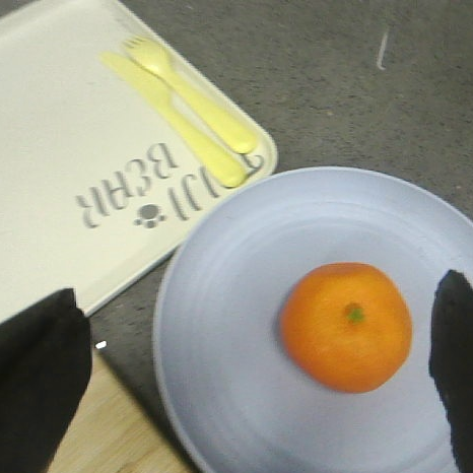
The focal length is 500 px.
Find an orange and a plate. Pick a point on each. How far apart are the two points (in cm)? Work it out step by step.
Orange: at (346, 326), depth ≈ 25.5 cm
Plate: at (242, 405), depth ≈ 29.2 cm
Difference across the image ≈ 7.7 cm
Depth difference = 29.2 − 25.5 = 3.7 cm
Straight-line distance = √(difference across the image² + depth difference²) = √(7.7² + 3.7²) = 8.5 cm
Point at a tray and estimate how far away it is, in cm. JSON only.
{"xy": [28, 132], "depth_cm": 38.7}
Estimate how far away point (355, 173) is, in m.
0.34
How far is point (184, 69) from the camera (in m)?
0.41
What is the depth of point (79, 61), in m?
0.42
